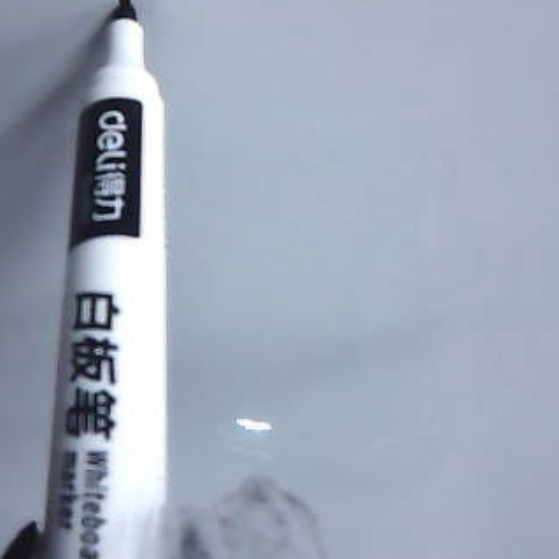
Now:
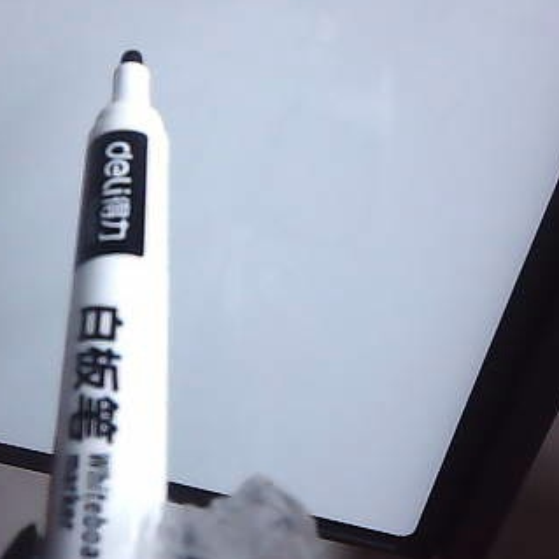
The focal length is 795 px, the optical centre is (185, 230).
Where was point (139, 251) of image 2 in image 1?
moved
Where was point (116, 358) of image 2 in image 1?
moved
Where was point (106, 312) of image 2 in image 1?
moved
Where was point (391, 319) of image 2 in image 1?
out of view
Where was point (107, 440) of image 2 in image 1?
moved
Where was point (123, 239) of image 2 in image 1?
moved
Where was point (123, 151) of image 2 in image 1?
moved
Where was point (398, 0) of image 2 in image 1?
out of view
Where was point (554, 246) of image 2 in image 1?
out of view
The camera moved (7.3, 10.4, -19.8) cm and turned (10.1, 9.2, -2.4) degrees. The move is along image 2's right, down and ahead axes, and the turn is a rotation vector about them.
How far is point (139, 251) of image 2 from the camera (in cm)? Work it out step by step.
In image 1: it moved, so can't triangulate
Depth by eye ~ 11.0 cm
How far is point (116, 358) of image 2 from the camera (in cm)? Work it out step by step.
In image 1: it moved, so can't triangulate
Depth by eye ~ 9.9 cm
